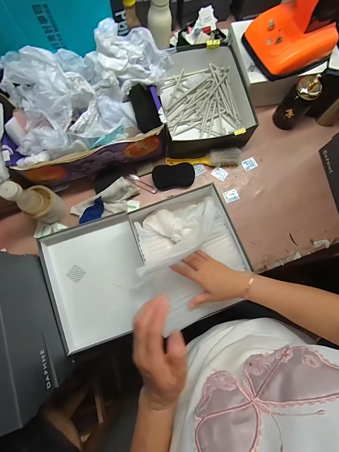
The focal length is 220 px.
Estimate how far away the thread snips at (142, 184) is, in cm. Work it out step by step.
Opposite edges: (127, 175), (156, 193)
True span parallel to the image plane ≈ 10.6 cm
Span in the image = sqrt((156 - 127)^2 + (193 - 175)^2) = 34 px
Depth = focal length * true span / span in the image = 220 * 10.6 / 34 = 68.6 cm
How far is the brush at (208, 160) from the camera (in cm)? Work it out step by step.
Opposite edges: (165, 163), (240, 156)
True span parallel to the image plane ≈ 23.3 cm
Span in the image = sqrt((240 - 165)^2 + (163 - 156)^2) = 75 px
Depth = focal length * true span / span in the image = 220 * 23.3 / 75 = 68.3 cm
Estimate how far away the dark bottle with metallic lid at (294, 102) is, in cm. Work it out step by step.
Opposite edges: (319, 74), (278, 128)
True span parallel to the image plane ≈ 20.0 cm
Span in the image = sqrt((319 - 278)^2 + (128 - 74)^2) = 68 px
Depth = focal length * true span / span in the image = 220 * 20.0 / 68 = 64.7 cm
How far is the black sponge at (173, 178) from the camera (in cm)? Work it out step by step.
Opposite edges: (152, 178), (195, 174)
True span parallel to the image plane ≈ 13.2 cm
Span in the image = sqrt((195 - 152)^2 + (178 - 174)^2) = 43 px
Depth = focal length * true span / span in the image = 220 * 13.2 / 43 = 67.5 cm
